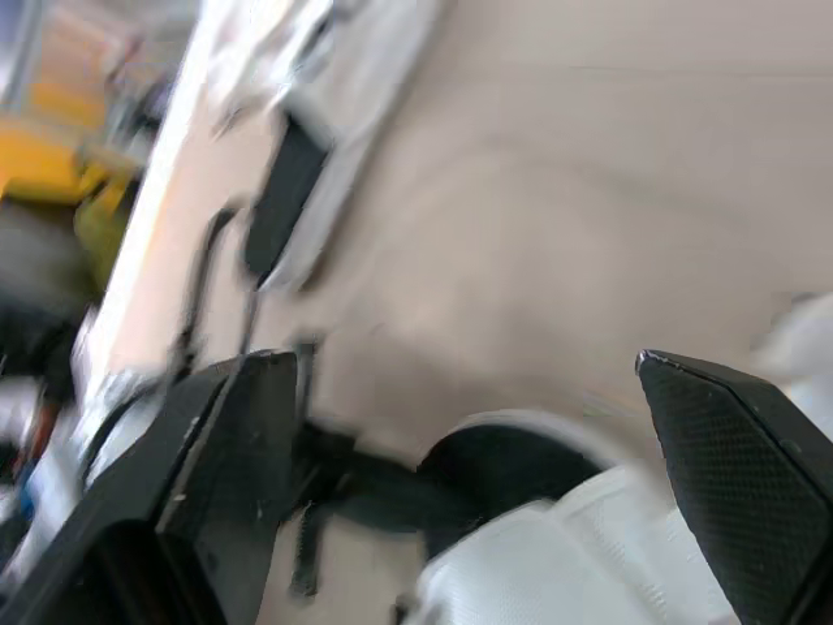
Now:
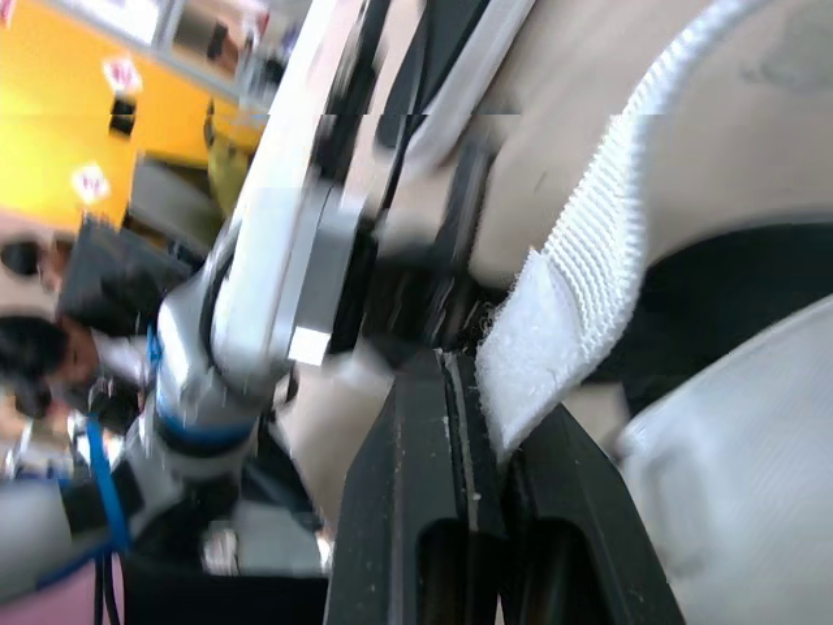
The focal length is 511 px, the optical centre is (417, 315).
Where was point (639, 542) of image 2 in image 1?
on the gripper
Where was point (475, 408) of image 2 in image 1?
on the gripper
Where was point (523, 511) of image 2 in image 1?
on the gripper
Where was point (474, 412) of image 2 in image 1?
on the gripper
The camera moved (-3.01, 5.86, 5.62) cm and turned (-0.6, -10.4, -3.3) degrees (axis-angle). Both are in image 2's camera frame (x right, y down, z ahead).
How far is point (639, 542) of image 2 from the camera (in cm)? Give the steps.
Match in image 1: it moves with the camera, so can't triangulate
Depth ≈ 6.0 cm
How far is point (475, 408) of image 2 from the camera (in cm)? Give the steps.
Match in image 1: it moves with the camera, so can't triangulate
Depth ≈ 6.8 cm
